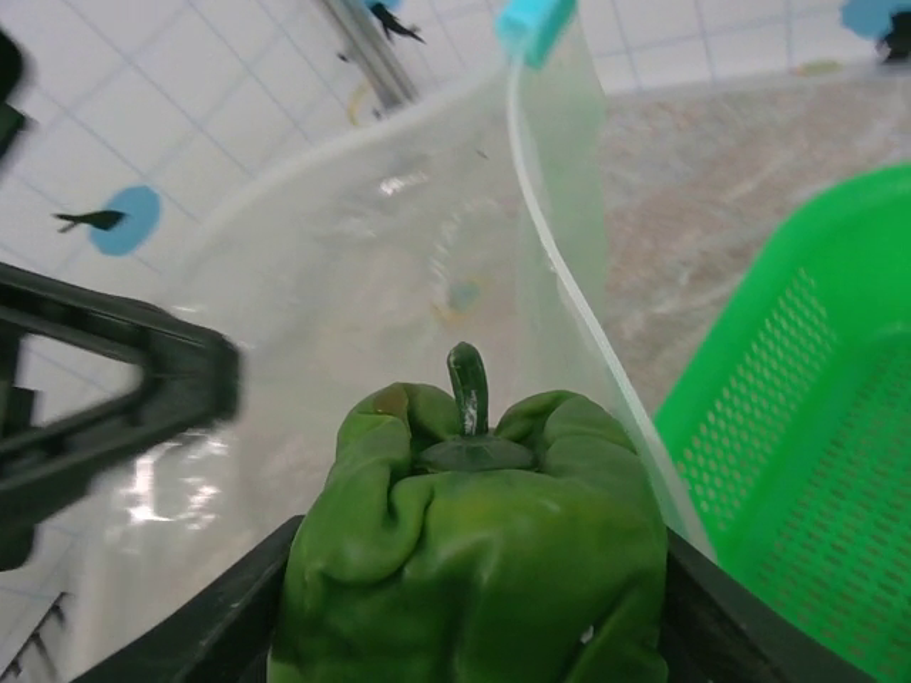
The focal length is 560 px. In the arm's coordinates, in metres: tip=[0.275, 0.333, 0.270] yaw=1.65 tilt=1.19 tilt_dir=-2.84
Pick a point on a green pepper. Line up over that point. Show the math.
Green pepper: pixel (469, 555)
Spot straight below the gripper: (472, 545)
Gap right in the picture ≈ 0.012 m
Gap up in the picture ≈ -0.010 m
Picture right, in the arm's axes = (cos(yaw), sin(yaw)) = (cos(1.65), sin(1.65)) = (-0.079, 0.997)
Picture up, in the arm's axes = (-sin(yaw), cos(yaw)) = (-0.997, -0.079)
Move = gap right × picture right + gap up × picture up = 0.012 × (-0.079, 0.997) + (-0.010) × (-0.997, -0.079) = (0.009, 0.013) m
Target = tip + move = (0.275, 0.333) + (0.009, 0.013) = (0.284, 0.346) m
Length of the move = √(0.009² + 0.013²) = 0.016 m
Lined up before the move (within 0.02 m)? 0.016 < 0.02, so yes
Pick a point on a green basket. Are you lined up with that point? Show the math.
Green basket: pixel (826, 427)
Spot straight below the gripper: (472, 545)
Gap right in the picture ≈ 0.087 m
Gap up in the picture ≈ 0.126 m
Picture right, in the arm's axes = (cos(yaw), sin(yaw)) = (cos(1.65), sin(1.65)) = (-0.079, 0.997)
Picture up, in the arm's axes = (-sin(yaw), cos(yaw)) = (-0.997, -0.079)
Move = gap right × picture right + gap up × picture up = 0.087 × (-0.079, 0.997) + 0.126 × (-0.997, -0.079) = (-0.132, 0.077) m
Target = tip + move = (0.275, 0.333) + (-0.132, 0.077) = (0.143, 0.410) m
Length of the move = √((-0.132)² + 0.077²) = 0.153 m
Lined up (within 0.02 m)? 0.153 ≥ 0.02, so no
